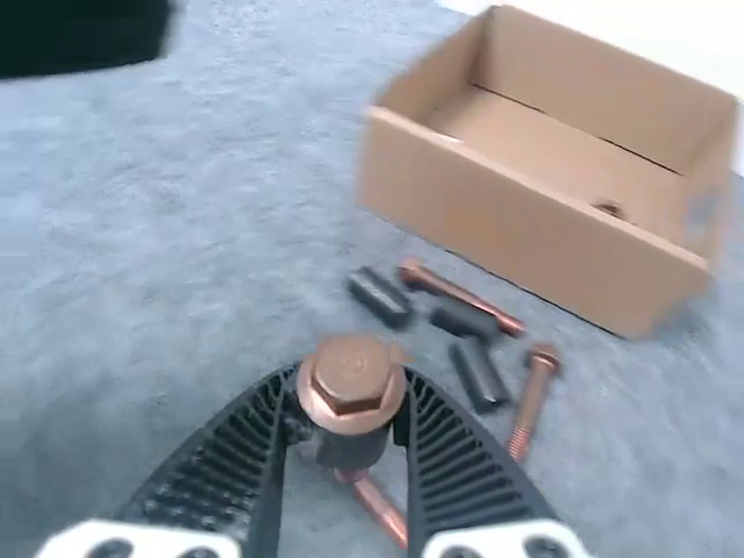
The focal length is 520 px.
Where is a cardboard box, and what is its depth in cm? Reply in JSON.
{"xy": [528, 122], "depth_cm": 40.8}
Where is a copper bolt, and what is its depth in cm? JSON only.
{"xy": [416, 278], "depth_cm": 28.5}
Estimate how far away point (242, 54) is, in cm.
41.0
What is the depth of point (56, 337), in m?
0.243
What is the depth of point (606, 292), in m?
0.276
